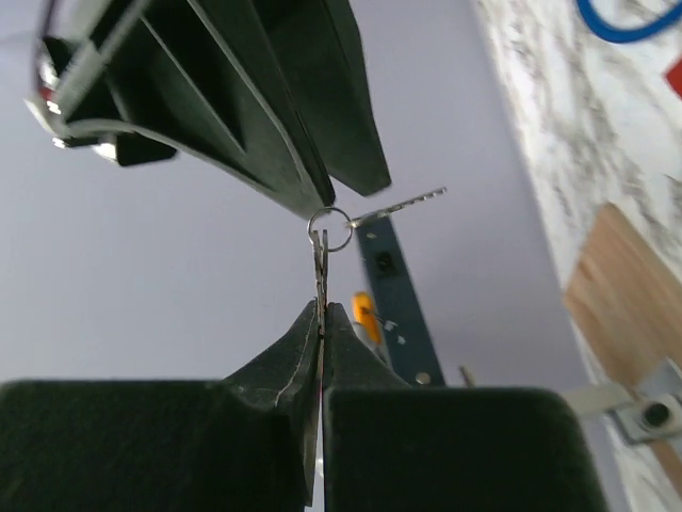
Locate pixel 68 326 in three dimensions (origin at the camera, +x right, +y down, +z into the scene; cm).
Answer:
(-48.7, 11.6, 73.1)

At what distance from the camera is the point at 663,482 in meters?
0.543

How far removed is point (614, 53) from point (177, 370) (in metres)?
0.759

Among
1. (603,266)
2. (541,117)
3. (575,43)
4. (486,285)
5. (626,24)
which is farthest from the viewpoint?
(486,285)

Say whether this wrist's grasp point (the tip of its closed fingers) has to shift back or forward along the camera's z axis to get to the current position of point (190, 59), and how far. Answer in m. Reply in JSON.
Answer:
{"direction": "back", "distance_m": 0.020}

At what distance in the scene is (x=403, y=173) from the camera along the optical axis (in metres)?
0.738

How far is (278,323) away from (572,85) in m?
0.556

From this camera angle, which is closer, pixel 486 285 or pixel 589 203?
pixel 589 203

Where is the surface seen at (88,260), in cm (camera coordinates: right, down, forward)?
(-45.7, -0.1, 74.1)

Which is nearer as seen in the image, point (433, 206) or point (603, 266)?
point (603, 266)

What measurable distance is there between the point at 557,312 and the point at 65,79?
73.2 centimetres

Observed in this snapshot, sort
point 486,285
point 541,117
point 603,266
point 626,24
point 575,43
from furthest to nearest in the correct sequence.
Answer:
1. point 486,285
2. point 541,117
3. point 603,266
4. point 575,43
5. point 626,24

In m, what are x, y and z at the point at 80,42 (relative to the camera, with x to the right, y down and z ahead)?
(-0.095, -0.079, 0.149)

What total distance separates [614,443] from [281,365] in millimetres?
757

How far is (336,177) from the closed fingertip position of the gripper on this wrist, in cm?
5.7

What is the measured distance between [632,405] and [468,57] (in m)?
0.615

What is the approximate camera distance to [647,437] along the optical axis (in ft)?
1.429

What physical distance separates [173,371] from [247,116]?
68.7 centimetres

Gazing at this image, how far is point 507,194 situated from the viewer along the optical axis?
72.6 cm

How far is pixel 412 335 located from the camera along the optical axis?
1.272 ft

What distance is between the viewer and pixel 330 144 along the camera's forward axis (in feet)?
0.549

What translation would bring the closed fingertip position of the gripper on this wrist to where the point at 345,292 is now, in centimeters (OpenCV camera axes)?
(1.0, 3.6, 57.4)

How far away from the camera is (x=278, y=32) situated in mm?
166

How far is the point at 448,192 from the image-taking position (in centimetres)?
73.3

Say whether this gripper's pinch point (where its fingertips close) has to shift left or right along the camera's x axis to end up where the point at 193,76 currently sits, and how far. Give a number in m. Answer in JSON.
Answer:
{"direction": "left", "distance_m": 0.041}

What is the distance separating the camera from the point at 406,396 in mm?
34
